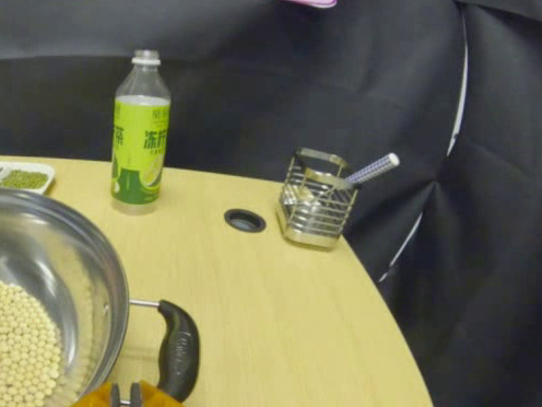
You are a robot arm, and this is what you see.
What's the z-distance of the spot at (342, 28) from the camera? Answer: about 0.637 metres
Report the depth value at the spot at (262, 317). Answer: about 0.300 metres
Depth-wise, how much farther is the spot at (365, 265) than the spot at (380, 363)? Answer: about 0.662 metres
Report the depth value at the spot at (27, 155). Answer: about 0.567 metres
The spot at (342, 28) is how far from the spot at (344, 380)? Answer: about 0.676 metres
What's the range from the camera to the spot at (299, 316)? Answer: about 0.316 metres
